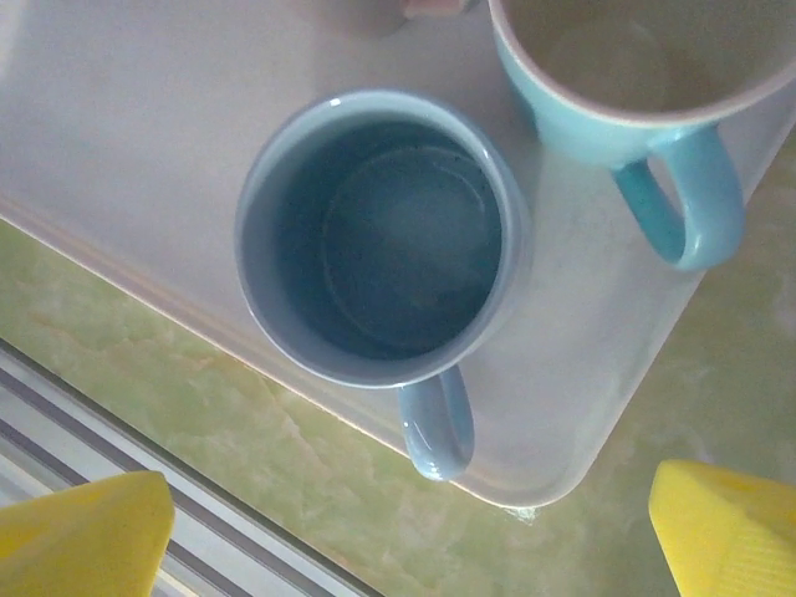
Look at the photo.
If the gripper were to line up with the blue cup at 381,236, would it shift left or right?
left
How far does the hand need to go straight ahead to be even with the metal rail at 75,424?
15.8 cm
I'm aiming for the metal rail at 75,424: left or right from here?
left
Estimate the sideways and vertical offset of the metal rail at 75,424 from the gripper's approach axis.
left 19.6 cm, down 11.5 cm
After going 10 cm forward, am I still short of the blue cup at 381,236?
yep
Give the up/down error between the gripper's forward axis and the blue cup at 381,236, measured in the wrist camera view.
up 0.3 cm
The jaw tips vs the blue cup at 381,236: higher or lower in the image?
lower
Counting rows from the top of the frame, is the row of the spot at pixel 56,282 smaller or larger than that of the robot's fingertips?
smaller
